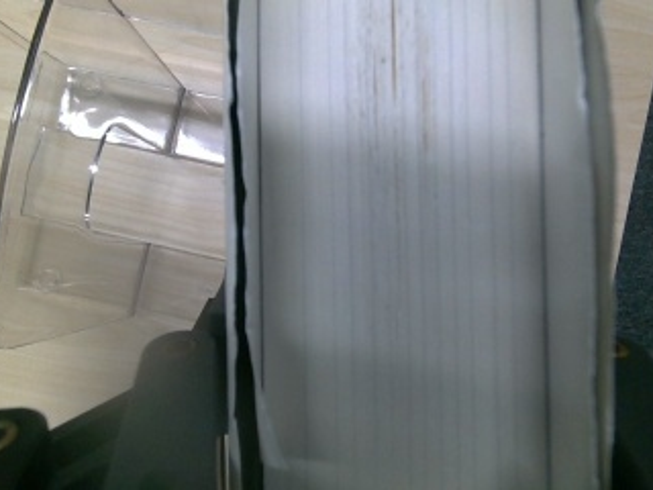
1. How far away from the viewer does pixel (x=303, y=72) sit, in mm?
62 millimetres.
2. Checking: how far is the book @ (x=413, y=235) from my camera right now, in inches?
2.4 inches.
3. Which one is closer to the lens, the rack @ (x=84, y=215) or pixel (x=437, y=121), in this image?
Pixel (x=437, y=121).
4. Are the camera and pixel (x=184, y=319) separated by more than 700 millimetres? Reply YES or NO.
NO.
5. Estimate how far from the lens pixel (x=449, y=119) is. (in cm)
6.0 centimetres.
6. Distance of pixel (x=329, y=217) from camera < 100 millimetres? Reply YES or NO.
YES.
